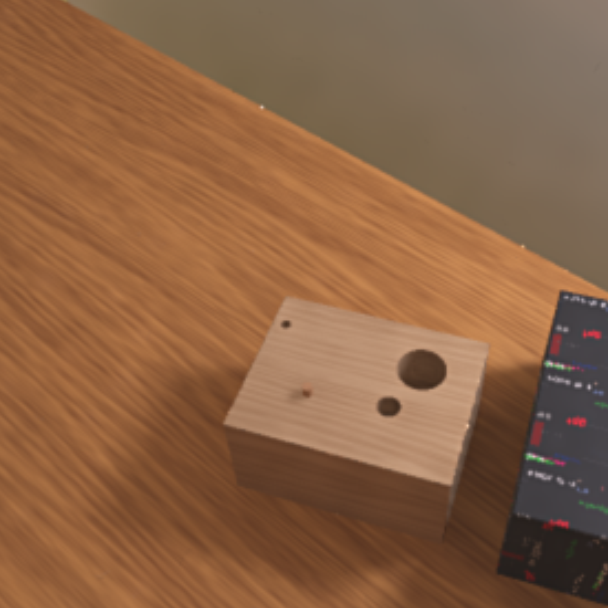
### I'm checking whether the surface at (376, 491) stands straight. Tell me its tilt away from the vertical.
around 0 degrees

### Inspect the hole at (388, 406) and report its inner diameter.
around 0.015 metres

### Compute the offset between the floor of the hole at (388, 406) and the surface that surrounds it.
around 0.018 metres

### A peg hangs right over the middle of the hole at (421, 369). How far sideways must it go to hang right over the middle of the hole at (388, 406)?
around 0.035 metres

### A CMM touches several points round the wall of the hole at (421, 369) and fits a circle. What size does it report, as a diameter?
around 0.032 metres

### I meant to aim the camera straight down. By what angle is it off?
around 41 degrees

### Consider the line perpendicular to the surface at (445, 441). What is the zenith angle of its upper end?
around 0 degrees

